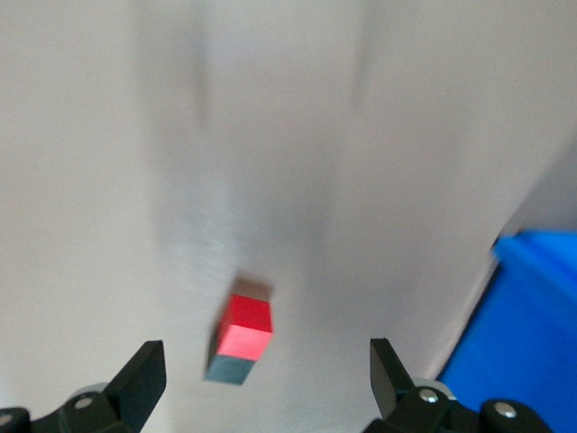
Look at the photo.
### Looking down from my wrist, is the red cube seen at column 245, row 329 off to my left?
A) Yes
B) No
A

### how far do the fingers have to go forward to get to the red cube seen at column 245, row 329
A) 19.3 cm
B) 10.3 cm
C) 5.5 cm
B

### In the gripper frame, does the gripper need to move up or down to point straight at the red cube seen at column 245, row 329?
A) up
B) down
B

